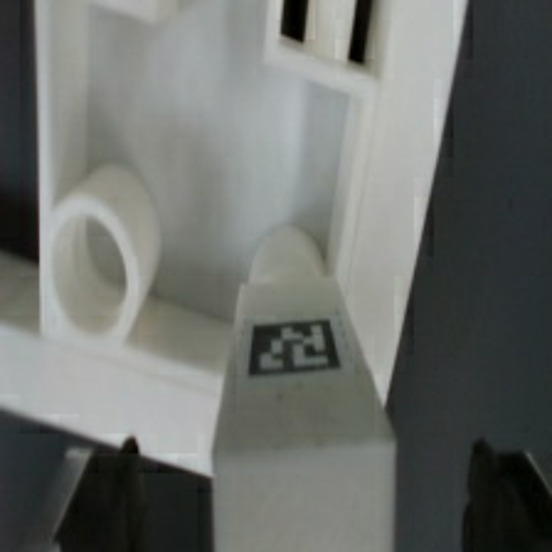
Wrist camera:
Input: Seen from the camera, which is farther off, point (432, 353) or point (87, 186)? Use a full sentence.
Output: Of point (432, 353) and point (87, 186), the one with the larger depth is point (432, 353).
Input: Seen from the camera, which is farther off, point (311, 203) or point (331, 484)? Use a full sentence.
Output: Of point (311, 203) and point (331, 484), the one with the larger depth is point (311, 203).
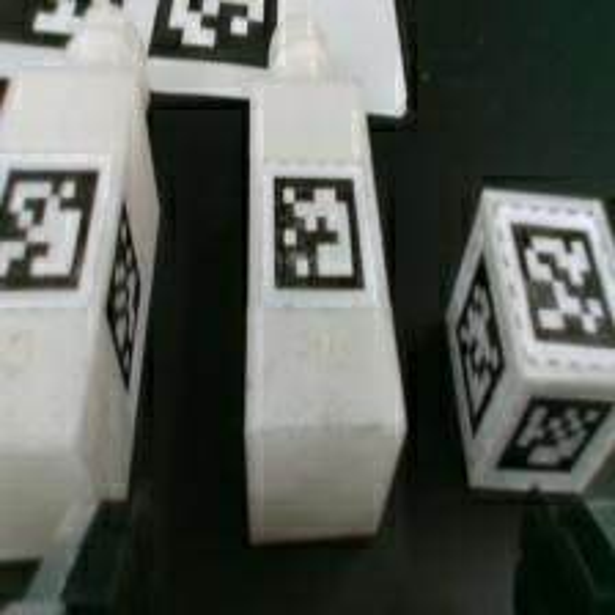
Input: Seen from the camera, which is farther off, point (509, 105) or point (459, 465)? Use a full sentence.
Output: Of point (509, 105) and point (459, 465), the one with the larger depth is point (509, 105).
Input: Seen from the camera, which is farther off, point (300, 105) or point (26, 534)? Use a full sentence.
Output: Of point (300, 105) and point (26, 534), the one with the larger depth is point (300, 105).
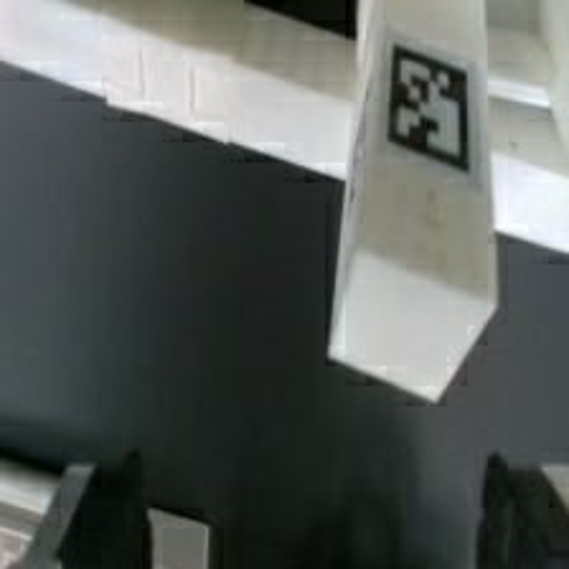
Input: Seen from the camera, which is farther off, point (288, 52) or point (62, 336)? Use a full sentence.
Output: Of point (288, 52) and point (62, 336), the one with the larger depth is point (62, 336).
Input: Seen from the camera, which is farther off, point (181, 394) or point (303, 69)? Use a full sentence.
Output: Of point (181, 394) and point (303, 69), the one with the larger depth is point (181, 394).
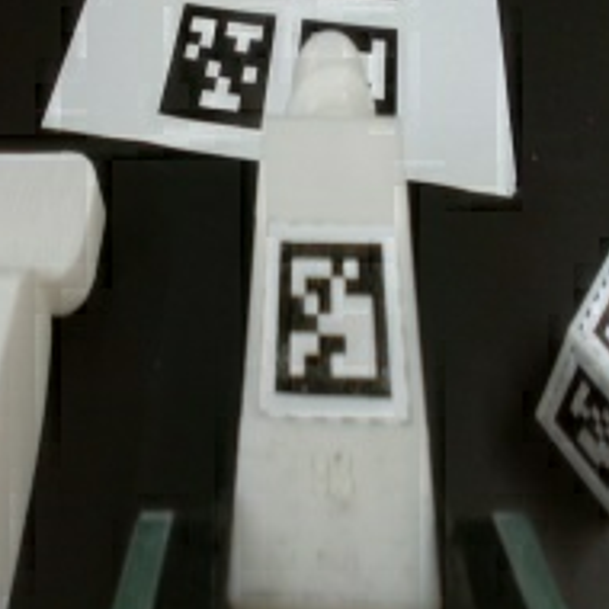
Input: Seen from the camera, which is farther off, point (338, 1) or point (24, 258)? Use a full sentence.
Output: Of point (338, 1) and point (24, 258), the one with the larger depth is point (338, 1).
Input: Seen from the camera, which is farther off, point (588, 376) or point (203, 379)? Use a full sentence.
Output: Of point (588, 376) and point (203, 379), the one with the larger depth is point (203, 379).
